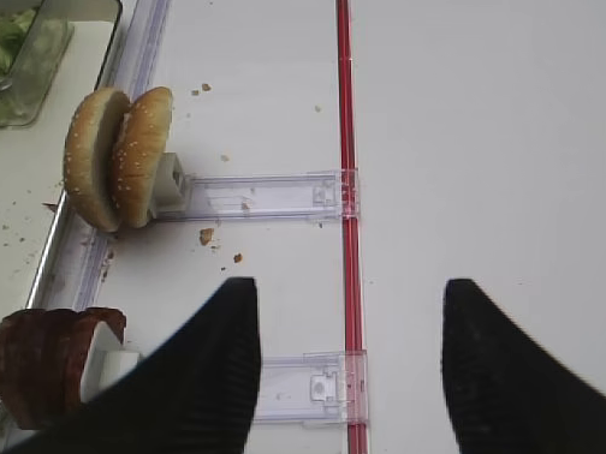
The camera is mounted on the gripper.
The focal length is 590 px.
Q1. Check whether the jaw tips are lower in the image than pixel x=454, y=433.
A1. No.

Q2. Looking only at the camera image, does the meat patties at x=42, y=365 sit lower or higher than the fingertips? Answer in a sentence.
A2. The meat patties at x=42, y=365 is lower in the camera image.

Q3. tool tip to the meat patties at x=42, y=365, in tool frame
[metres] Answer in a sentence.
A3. In the tool frame, the meat patties at x=42, y=365 is offset from the fingertips by 0.143 meters to the left, 0.121 meters down and 0.117 meters forward.

